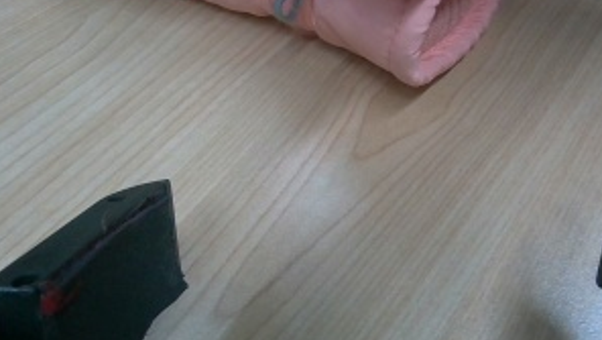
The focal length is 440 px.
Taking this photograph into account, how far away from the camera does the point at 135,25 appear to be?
18.5 cm

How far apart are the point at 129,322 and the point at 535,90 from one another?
13.2 centimetres

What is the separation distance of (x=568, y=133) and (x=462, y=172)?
0.036 metres

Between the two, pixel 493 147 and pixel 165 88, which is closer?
pixel 493 147

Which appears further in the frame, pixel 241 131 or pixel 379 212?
pixel 241 131

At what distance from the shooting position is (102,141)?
5.97 inches

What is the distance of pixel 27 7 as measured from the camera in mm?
201

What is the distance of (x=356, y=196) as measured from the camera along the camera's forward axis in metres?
0.126

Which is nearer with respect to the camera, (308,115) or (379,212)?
(379,212)

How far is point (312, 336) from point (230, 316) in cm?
2.1

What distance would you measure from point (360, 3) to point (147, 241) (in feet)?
0.320

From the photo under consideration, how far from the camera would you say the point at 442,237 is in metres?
0.115

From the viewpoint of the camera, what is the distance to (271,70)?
0.524 feet

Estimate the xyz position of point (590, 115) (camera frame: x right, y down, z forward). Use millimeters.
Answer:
(90, -17, 129)

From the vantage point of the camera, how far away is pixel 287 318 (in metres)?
0.109

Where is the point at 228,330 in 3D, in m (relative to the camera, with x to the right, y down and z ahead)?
(-0.018, 0.040, 0.110)

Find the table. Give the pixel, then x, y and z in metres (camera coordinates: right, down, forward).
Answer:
[253, 174], at (-0.014, 0.001, 0.136)

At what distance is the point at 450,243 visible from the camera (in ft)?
0.372
